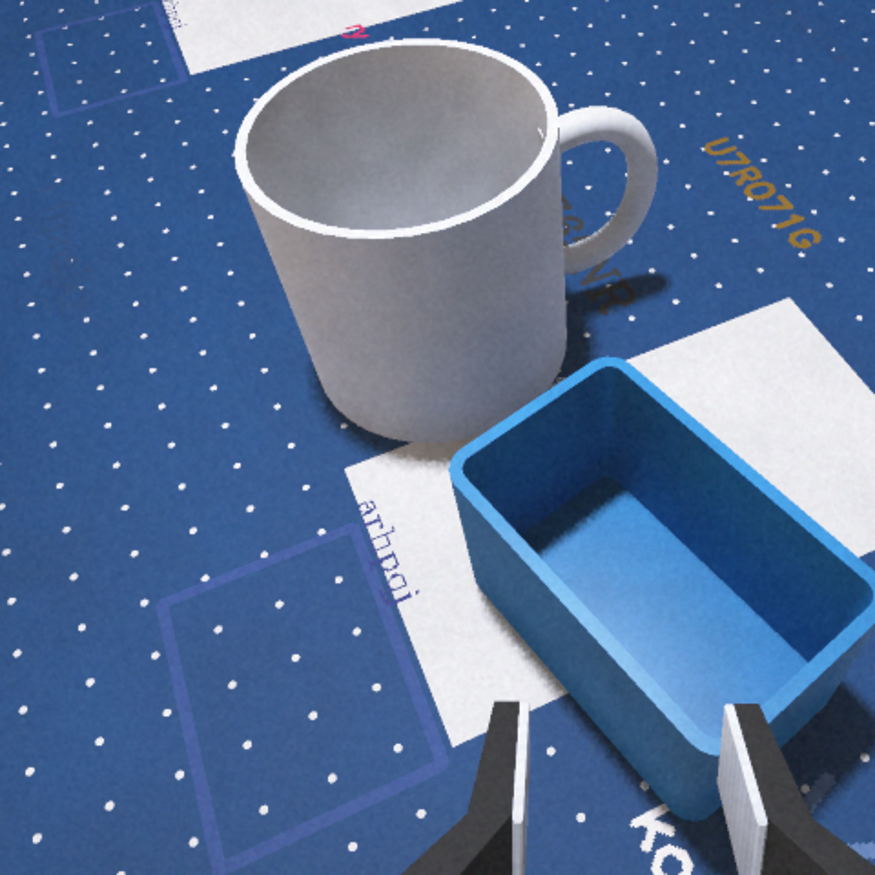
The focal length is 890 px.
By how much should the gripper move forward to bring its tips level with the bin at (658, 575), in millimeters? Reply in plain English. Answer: The approach-axis offset between the TCP and the bin at (658, 575) is 111 millimeters.
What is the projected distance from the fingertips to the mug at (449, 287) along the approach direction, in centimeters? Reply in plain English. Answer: The mug at (449, 287) lies ahead of the gripper tips, along the gripper axis, by 12.0 centimeters.
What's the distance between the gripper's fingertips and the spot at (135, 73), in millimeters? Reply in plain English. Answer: The gap from the gripper tips to the spot at (135, 73) is around 422 millimeters.
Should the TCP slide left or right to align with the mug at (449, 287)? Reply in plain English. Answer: Relative to the end effector, the mug at (449, 287) falls on the left.
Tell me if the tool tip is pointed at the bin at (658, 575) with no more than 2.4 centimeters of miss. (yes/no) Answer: no
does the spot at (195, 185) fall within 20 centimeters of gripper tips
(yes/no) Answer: no
